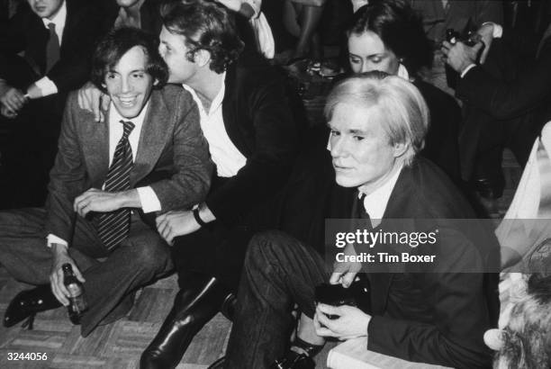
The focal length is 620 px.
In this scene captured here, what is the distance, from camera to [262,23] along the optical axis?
3.62m

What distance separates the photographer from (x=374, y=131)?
178cm

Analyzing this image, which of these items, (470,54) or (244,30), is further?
(244,30)

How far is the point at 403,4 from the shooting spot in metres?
2.79

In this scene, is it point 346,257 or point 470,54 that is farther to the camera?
point 470,54

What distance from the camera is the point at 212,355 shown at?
2379mm

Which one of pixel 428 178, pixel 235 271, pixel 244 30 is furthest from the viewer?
pixel 244 30

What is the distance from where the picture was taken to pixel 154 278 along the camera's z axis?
2723mm

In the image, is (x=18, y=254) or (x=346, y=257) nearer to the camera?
(x=346, y=257)

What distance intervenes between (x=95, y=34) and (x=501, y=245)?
2.49 meters

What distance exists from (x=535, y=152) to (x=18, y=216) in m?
2.03

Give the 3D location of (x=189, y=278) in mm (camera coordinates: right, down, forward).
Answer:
(-347, 380, 2504)

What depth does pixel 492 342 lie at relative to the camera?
4.73 ft

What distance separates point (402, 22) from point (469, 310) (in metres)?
1.53

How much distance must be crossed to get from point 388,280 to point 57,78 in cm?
239

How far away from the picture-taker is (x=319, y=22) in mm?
4336

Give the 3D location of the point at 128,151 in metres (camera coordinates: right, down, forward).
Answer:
(-0.60, -0.13, 2.52)

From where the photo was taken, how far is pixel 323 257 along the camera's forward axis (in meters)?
2.04

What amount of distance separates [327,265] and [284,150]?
0.55 metres

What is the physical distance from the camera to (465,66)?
2.76 m

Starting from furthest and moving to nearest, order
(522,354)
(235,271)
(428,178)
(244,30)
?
(244,30) > (235,271) > (428,178) > (522,354)

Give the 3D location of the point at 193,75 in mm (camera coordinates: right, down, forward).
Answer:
(-336, -446, 2527)

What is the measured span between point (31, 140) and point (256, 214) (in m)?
1.48
